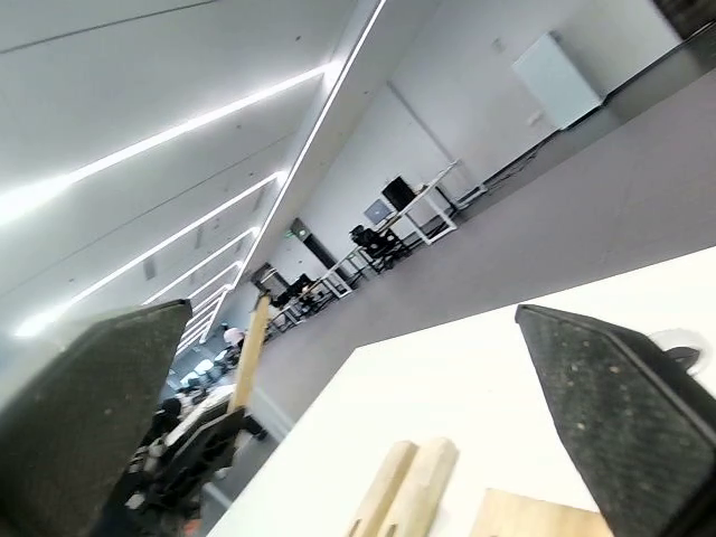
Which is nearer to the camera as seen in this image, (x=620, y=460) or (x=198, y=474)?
(x=620, y=460)

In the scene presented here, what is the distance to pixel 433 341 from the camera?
57.0 centimetres

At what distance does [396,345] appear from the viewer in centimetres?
68.9

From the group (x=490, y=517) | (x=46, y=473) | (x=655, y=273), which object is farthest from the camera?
(x=655, y=273)

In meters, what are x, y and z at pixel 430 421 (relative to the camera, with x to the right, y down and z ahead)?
(0.086, 0.157, 0.400)

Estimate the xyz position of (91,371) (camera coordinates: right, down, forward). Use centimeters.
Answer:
(-4.6, 1.5, 5.9)

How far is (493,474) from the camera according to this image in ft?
0.909

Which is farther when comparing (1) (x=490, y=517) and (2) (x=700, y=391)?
(1) (x=490, y=517)

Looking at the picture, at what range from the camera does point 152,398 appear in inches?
3.07

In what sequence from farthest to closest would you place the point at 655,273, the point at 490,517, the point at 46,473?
the point at 655,273 > the point at 490,517 > the point at 46,473

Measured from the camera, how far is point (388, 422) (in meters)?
0.470

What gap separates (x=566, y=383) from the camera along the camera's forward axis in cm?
7.4

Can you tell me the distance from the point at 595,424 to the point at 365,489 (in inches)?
14.68

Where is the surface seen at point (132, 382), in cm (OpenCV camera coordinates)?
(-4.6, 2.0, 7.0)

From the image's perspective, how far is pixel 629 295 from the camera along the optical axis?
0.326 metres

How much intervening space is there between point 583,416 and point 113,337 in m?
0.094

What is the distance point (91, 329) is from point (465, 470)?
12.62 inches

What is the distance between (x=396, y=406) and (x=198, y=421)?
0.291 meters

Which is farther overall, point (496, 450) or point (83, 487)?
point (496, 450)

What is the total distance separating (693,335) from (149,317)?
13.27 inches

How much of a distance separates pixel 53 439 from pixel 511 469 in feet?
0.989

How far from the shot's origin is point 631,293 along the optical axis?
0.326m

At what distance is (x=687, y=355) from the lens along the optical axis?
23.6 centimetres
